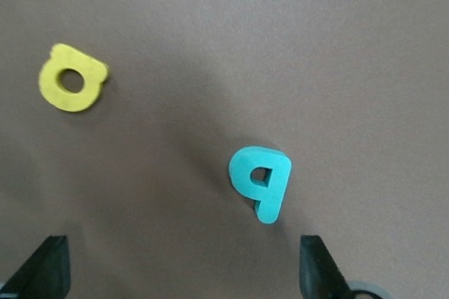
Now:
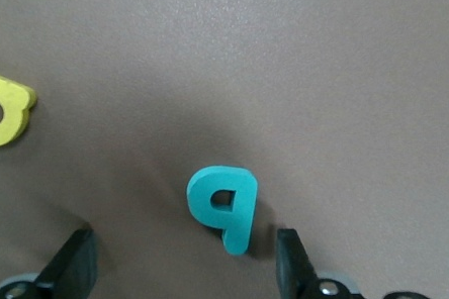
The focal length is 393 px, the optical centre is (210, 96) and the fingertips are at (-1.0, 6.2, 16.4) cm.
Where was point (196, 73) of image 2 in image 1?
[248, 65]
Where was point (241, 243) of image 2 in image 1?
[271, 215]
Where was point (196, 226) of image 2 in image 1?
[235, 195]
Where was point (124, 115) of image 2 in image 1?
[183, 95]
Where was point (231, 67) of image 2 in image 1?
[278, 62]
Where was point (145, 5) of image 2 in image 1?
[210, 2]
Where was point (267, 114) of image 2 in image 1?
[304, 106]
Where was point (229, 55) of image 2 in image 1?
[277, 51]
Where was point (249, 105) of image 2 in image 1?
[290, 97]
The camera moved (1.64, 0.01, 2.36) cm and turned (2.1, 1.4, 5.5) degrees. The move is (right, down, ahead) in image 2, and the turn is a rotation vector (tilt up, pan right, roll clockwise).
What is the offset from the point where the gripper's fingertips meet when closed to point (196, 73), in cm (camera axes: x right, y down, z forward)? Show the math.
Same point in image 1: (248, 65)
Lens distortion: small
With the camera's turn undone = (248, 65) rotated by (-2.1, -1.4, -5.5) degrees = (236, 76)
Disparity in x = 236 - 196 = 40 px
Pixels from centre = 236 - 210 = 26 px
Depth = (focal length × move right - pixels from centre × move ahead) / disparity = (393 × 1.64 - 26 × 2.36) / 40 = (644.52 - 61.36) / 40 = 583.16 / 40 = 14.6 cm
Right of the camera = (x - centre x) × depth / focal length = (196 - 210) × 14.6 / 393 = -0.5 cm
Down from the camera = (y - centre y) × depth / focal length = (73 - 96) × 14.6 / 393 = -0.9 cm
From the fingertips = (right, down, depth) - fingertips = (-0.5, -0.9, 14.6) - (-1.0, 6.2, 16.4) = (0.5, -7.1, -1.8) cm
Between the fingers? no
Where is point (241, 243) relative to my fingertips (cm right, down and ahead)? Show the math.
Same point in image 1: (271, 215)
Lens distortion: small
With the camera's turn undone = (271, 215) rotated by (-2.1, -1.4, -5.5) degrees = (274, 224)
Disparity in x = 274 - 241 = 33 px
Pixels from centre = 274 - 210 = 64 px
Depth = (focal length × move right - pixels from centre × move ahead) / disparity = (393 × 1.64 - 64 × 2.36) / 33 = (644.52 - 151.04) / 33 = 493.48 / 33 = 15.0 cm
Right of the camera = (x - centre x) × depth / focal length = (241 - 210) × 15.0 / 393 = 1.2 cm
Down from the camera = (y - centre y) × depth / focal length = (243 - 96) × 15.0 / 393 = 5.6 cm
From the fingertips = (right, down, depth) - fingertips = (1.2, 5.6, 15.0) - (-1.0, 6.2, 16.4) = (2.2, -0.6, -1.4) cm
Between the fingers? maybe
